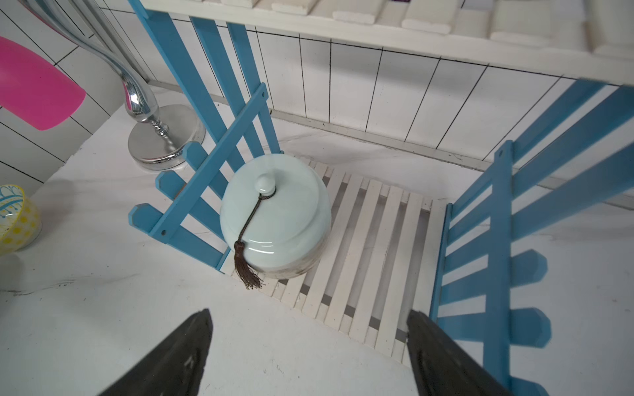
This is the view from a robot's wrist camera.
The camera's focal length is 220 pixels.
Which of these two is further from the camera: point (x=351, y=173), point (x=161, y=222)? Point (x=351, y=173).
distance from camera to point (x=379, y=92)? Roughly 37.7 cm.
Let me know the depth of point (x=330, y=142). Roughly 42.3 cm.
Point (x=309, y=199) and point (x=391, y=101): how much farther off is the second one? Roughly 16.2 cm.
